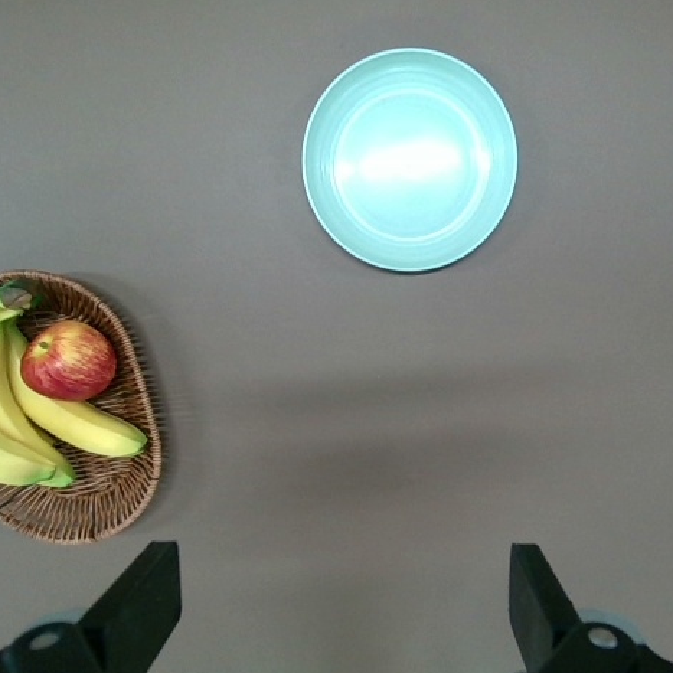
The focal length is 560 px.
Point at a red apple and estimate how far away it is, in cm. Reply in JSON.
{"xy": [68, 362], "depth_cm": 49.5}
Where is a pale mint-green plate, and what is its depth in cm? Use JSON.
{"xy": [411, 150], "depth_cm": 52.6}
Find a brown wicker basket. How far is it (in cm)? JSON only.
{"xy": [110, 495], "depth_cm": 57.8}
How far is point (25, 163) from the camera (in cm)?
53.5
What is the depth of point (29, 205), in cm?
54.1
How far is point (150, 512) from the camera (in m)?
0.591
